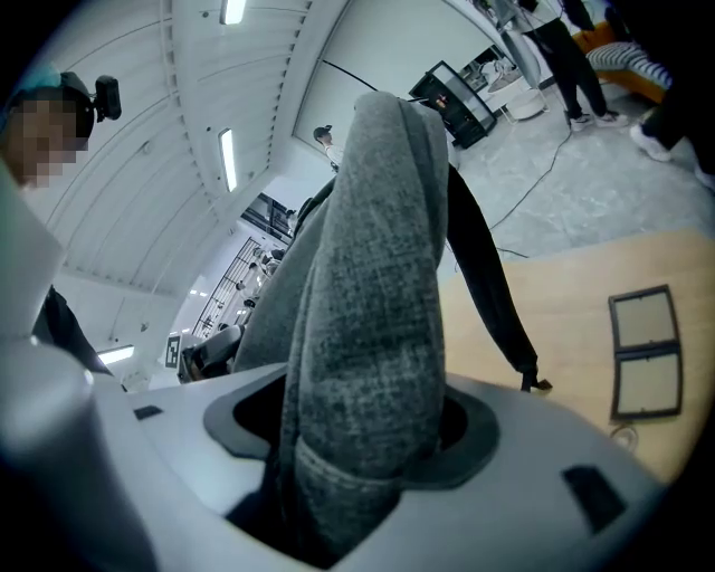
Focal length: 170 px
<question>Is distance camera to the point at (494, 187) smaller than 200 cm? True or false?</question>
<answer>true</answer>
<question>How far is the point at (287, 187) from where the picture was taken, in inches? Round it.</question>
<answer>The camera is 151 in from the point at (287, 187).</answer>
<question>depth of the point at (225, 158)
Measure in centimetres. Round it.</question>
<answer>151 cm from the camera.</answer>
